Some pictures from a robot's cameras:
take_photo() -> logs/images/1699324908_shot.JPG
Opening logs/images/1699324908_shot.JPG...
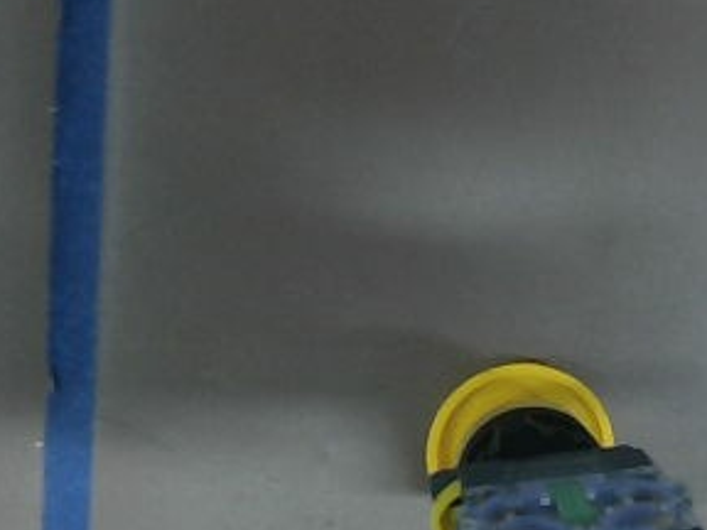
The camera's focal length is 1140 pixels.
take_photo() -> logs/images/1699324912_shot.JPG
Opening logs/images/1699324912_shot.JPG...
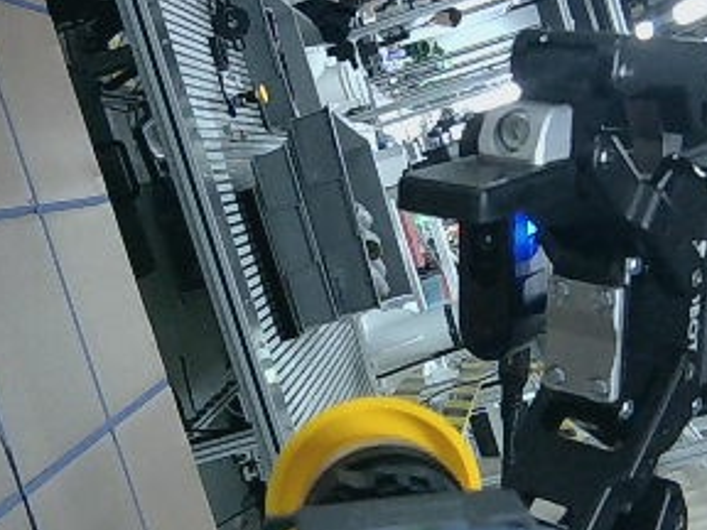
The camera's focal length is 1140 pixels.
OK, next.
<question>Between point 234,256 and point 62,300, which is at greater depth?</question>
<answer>point 234,256</answer>
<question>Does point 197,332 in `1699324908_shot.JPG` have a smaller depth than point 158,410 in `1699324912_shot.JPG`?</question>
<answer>yes</answer>
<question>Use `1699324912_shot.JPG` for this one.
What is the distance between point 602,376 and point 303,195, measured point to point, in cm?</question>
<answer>202.9 centimeters</answer>
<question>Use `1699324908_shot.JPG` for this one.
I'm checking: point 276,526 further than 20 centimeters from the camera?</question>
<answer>yes</answer>
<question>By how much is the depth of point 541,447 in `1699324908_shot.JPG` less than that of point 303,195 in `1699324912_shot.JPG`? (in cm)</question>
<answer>208.9 centimeters</answer>
